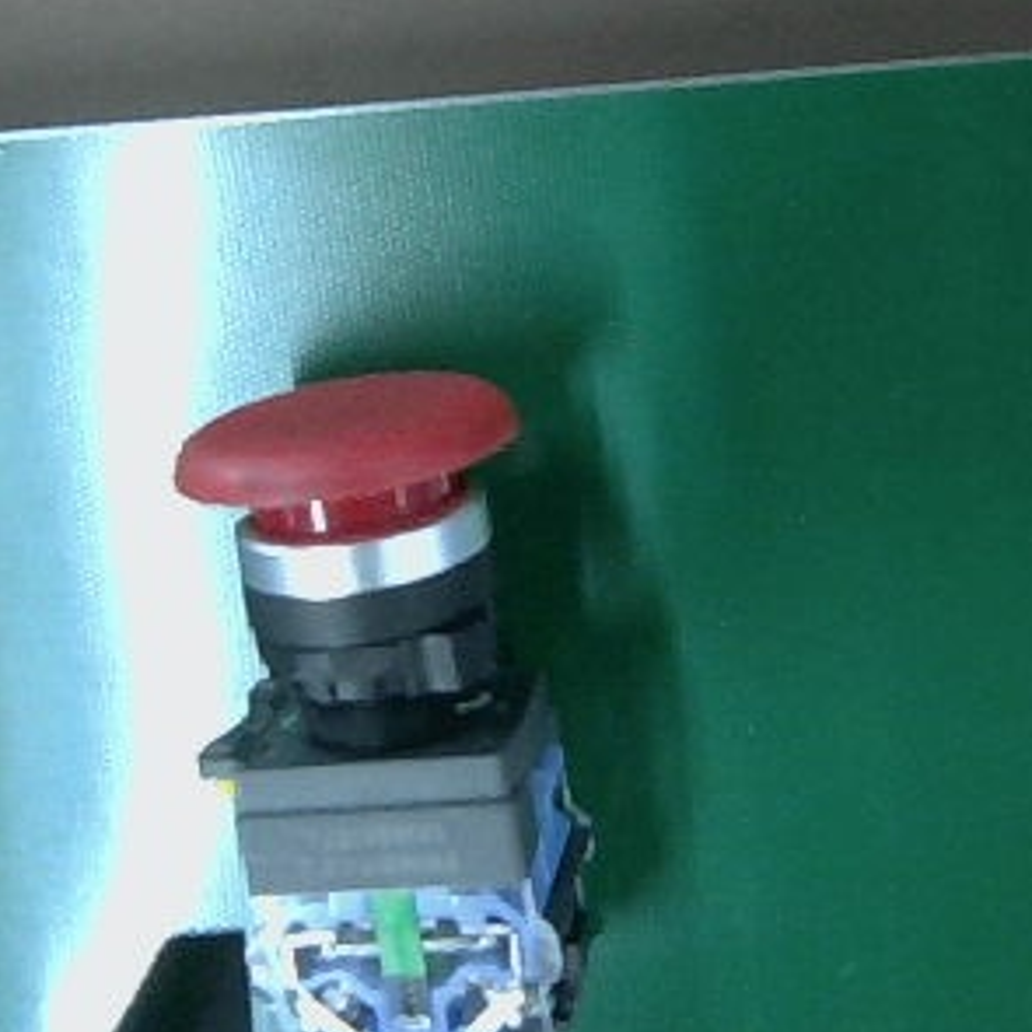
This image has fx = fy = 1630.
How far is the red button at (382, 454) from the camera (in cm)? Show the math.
Real span ~ 3.8 cm
Endpoints: (180, 485), (515, 434)
Span in the image = sqrt((515 - 180)**2 + (485 - 434)**2) = 339 px
Distance from the camera = focal length * real span / span in the image = 1630 * 3.8 / 339 = 18.3 cm
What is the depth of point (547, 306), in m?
0.201
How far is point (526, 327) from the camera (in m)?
0.202
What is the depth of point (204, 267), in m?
0.206
